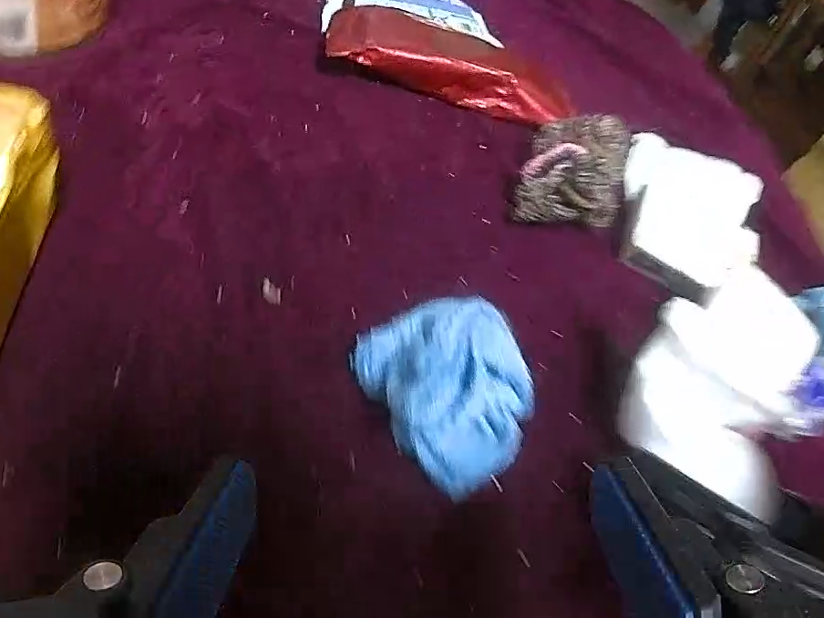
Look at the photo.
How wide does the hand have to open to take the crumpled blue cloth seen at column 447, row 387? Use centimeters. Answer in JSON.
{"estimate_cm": 5}
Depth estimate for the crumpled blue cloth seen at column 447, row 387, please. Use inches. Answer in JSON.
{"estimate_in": 6}
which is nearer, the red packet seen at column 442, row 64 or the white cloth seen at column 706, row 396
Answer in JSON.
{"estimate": "white cloth"}
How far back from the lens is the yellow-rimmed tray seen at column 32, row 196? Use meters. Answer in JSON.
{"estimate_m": 0.16}
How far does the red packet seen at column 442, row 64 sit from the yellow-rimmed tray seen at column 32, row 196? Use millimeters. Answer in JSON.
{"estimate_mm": 232}
